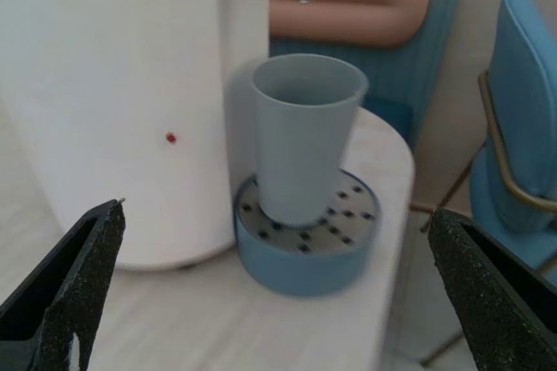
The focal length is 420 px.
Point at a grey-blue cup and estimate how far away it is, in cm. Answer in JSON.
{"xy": [304, 136], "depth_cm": 27.9}
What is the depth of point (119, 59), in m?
0.25
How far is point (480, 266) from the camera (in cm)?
10.0
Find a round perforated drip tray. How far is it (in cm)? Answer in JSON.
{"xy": [306, 242], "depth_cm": 33.1}
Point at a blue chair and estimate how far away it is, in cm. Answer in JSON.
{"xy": [530, 135], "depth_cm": 63.7}
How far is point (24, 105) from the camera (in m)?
0.28
